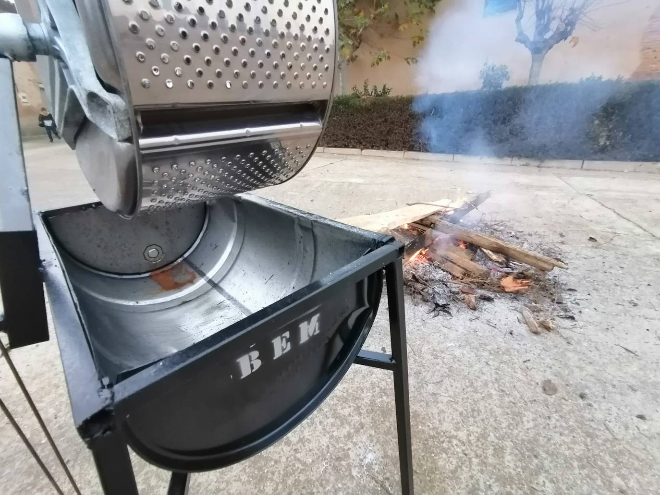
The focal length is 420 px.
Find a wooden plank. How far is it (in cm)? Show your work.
Location: (499, 246)
Opposite edges: (435, 223), (566, 267)
Apparent size = sqrt((566 - 435)**2 + (267 - 223)**2) = 138 px
Actual size ~ 65.0 cm
Depth = focal length * actual size / apparent size = 420 * 65.0 / 138 = 197.8 cm
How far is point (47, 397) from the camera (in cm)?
139.0
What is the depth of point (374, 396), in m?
1.407
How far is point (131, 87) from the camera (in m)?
0.622
